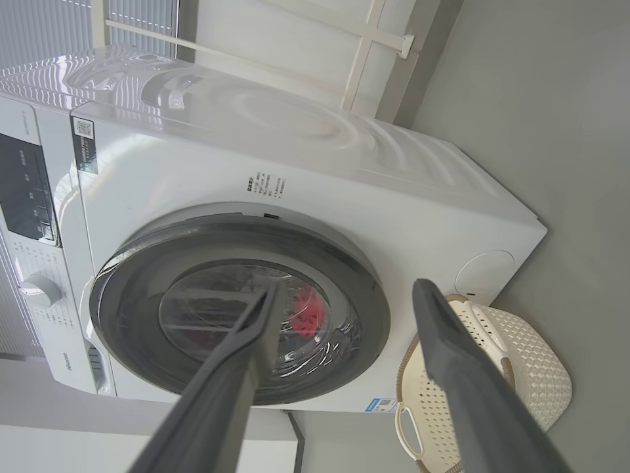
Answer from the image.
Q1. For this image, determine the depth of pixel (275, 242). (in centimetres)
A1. About 42.6 cm from the camera.

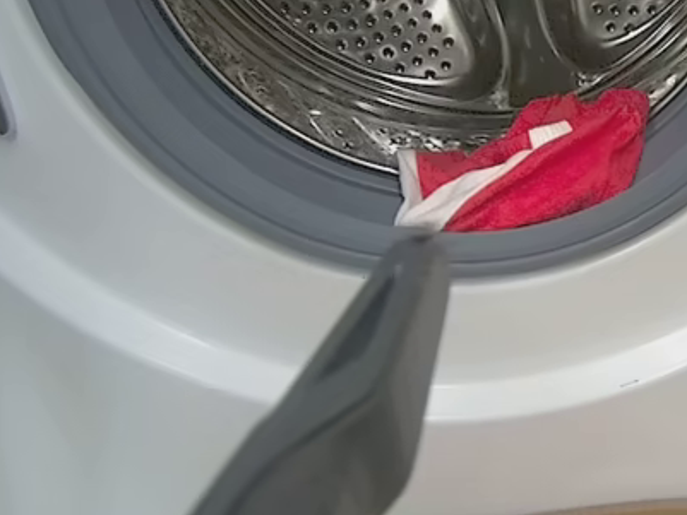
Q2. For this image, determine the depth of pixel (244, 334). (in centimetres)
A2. About 45.1 cm from the camera.

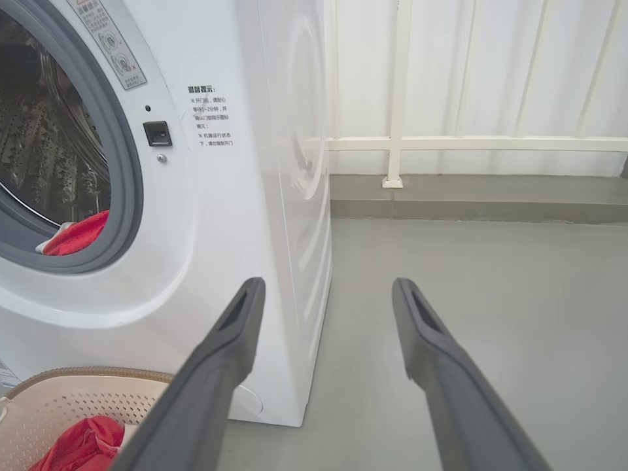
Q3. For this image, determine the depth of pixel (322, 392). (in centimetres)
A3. About 55.8 cm from the camera.

